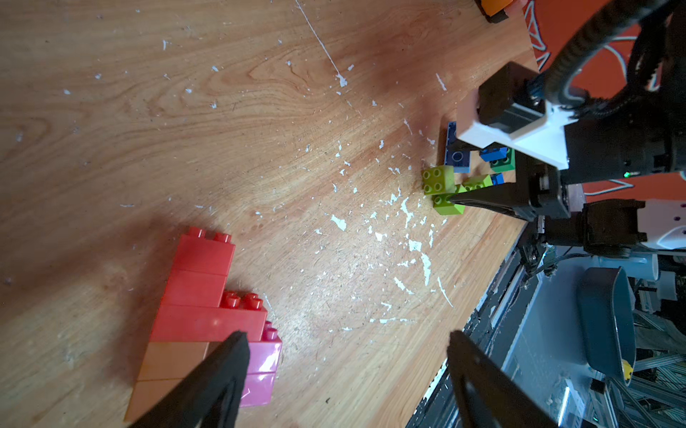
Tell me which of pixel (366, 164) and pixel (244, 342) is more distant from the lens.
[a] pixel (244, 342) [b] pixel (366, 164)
[b]
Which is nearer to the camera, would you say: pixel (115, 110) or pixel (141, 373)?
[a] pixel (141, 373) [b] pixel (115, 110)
[a]
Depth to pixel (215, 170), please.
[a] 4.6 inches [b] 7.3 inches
[b]
